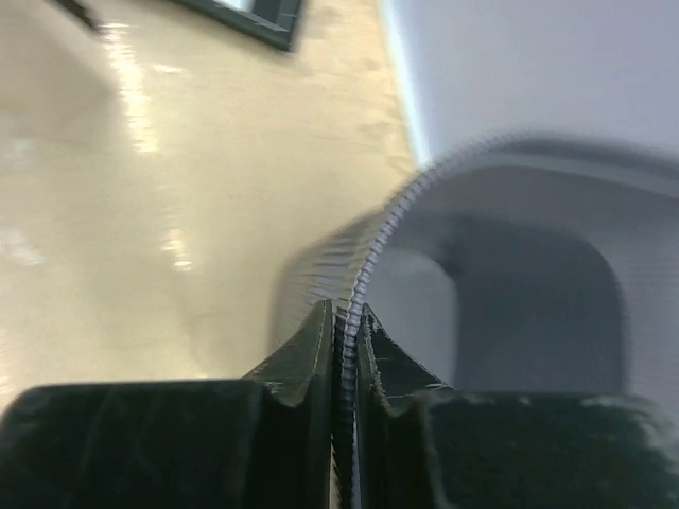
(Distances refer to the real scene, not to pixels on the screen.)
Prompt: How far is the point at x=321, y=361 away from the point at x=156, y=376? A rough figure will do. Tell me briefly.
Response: Looks like 324 mm.

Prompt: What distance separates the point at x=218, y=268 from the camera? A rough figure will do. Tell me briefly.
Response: 383 mm or so.

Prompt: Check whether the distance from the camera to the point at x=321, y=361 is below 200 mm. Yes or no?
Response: yes

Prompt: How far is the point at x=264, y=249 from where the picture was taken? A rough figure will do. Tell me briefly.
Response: 401 mm from the camera.

